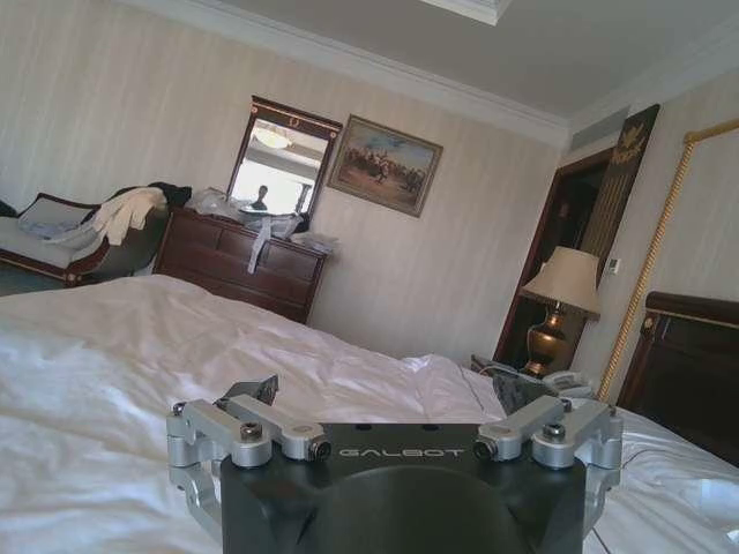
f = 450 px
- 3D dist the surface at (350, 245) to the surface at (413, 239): 53cm
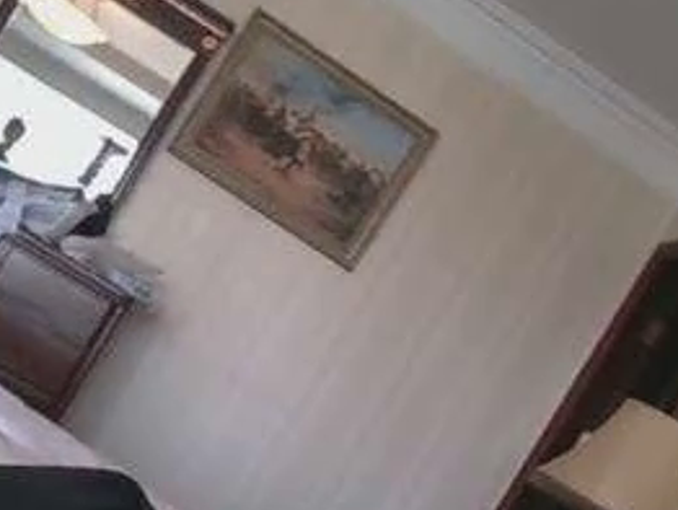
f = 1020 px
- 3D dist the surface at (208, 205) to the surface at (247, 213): 15cm
